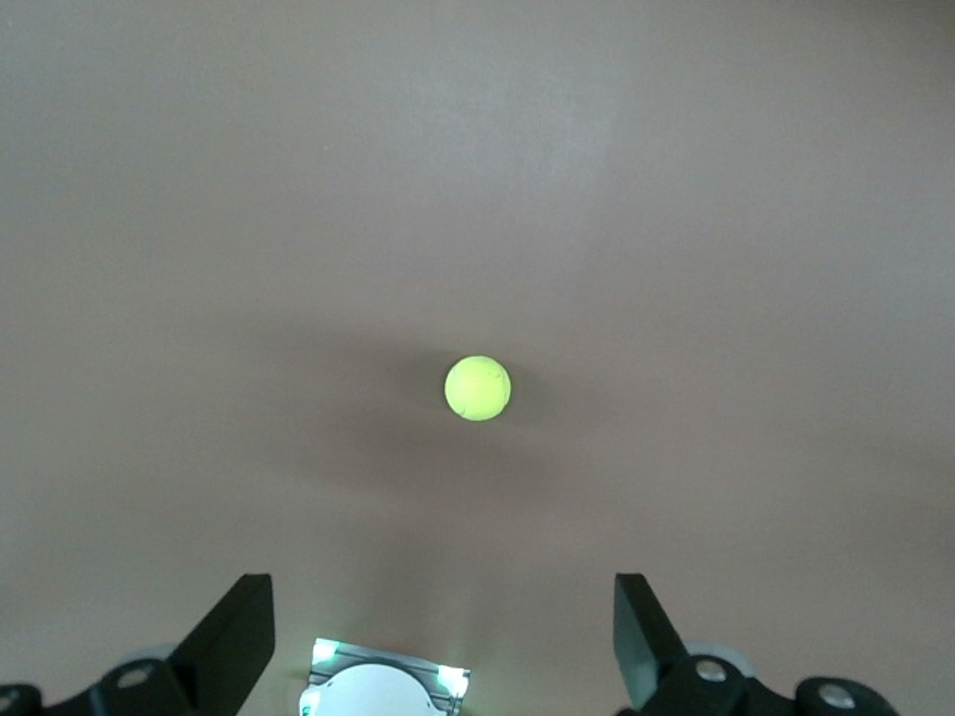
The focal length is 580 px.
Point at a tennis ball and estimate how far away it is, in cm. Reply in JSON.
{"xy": [479, 381], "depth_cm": 57.0}
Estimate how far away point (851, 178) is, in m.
0.561
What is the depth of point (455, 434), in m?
0.631
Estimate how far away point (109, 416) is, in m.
0.628
